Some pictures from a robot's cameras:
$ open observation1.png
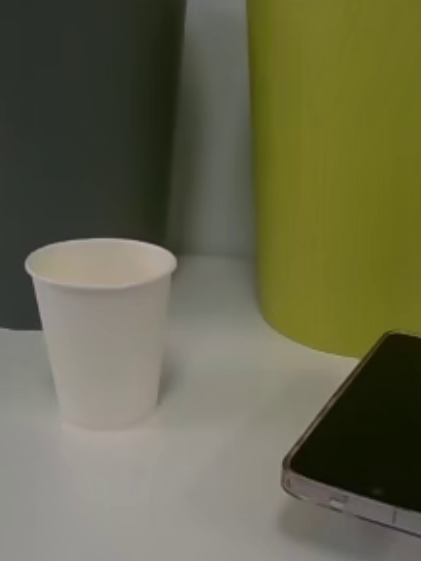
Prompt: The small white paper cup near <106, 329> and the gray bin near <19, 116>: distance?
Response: Just about 0.149 meters.

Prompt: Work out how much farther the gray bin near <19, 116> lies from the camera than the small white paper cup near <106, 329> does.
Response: Roughly 0.081 meters farther from the camera.

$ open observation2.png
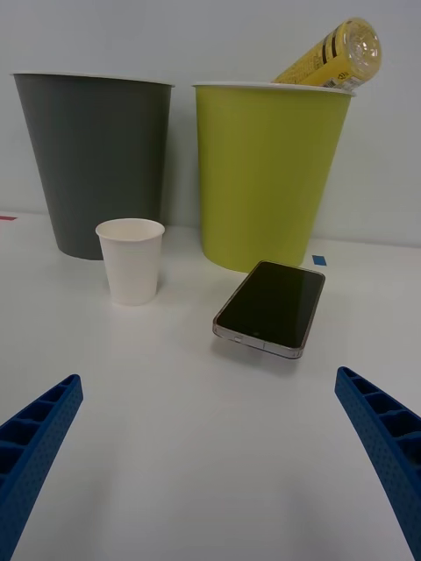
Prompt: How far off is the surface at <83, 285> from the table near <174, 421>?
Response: Approximately 0.240 meters.

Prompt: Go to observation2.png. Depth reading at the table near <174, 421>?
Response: Somewhere near 0.251 meters.

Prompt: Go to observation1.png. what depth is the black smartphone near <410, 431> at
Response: The depth is 0.318 meters.

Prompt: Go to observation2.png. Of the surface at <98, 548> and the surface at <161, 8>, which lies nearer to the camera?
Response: The surface at <98, 548>, by the look of it.

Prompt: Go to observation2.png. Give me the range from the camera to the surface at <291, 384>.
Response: Roughly 0.293 meters.

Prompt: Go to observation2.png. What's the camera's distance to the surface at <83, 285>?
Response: 0.426 meters, roughly.

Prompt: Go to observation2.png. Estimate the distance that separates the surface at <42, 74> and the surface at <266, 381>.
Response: Just about 0.383 meters.

